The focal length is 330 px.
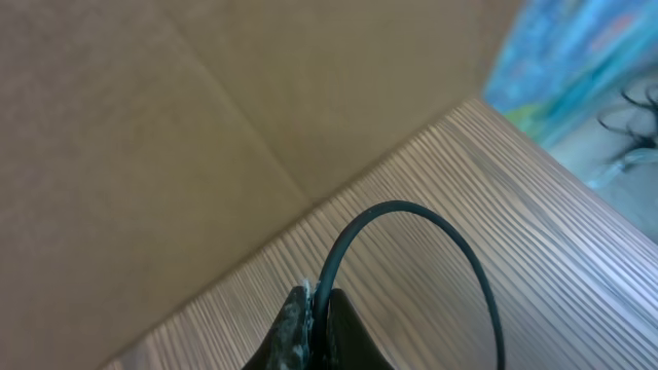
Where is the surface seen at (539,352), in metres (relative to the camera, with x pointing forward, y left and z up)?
(0.243, -0.157, -0.124)

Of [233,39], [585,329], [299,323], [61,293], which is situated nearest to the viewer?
[299,323]

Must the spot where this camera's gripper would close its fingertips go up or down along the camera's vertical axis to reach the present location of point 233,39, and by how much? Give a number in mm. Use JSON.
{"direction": "up", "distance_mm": 96}

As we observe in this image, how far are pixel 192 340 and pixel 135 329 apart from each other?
5.0 cm

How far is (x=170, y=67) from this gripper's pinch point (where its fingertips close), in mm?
111

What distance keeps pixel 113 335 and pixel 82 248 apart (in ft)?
0.451

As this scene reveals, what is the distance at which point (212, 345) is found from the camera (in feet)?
0.965

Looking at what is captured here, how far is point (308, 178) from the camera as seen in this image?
27.1 cm

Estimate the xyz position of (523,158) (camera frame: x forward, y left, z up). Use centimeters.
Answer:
(29.5, -17.6, 2.2)

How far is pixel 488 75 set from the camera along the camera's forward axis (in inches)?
12.21

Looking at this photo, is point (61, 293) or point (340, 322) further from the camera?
point (61, 293)

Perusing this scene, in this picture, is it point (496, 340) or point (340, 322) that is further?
point (496, 340)

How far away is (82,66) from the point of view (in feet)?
0.384

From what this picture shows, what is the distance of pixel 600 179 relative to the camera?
3.439ft

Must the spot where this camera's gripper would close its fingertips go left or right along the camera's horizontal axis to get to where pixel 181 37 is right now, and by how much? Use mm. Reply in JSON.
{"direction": "left", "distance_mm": 56}

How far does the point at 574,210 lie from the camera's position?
10.70 inches

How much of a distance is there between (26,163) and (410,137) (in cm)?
27.7

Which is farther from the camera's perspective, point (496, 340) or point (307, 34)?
point (496, 340)

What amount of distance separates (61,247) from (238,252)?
14.4 cm

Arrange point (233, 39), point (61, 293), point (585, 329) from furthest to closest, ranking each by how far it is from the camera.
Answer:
point (585, 329), point (61, 293), point (233, 39)

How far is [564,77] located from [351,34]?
1.939ft

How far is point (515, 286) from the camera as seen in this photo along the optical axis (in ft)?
0.858

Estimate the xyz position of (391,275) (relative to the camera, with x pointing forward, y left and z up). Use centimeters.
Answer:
(28.4, -5.5, -7.9)

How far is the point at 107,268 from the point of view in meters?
0.207

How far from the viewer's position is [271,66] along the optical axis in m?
0.164

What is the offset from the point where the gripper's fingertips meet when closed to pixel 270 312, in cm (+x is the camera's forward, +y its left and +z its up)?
(19.9, 4.9, -8.0)

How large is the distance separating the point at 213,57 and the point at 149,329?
0.278 meters
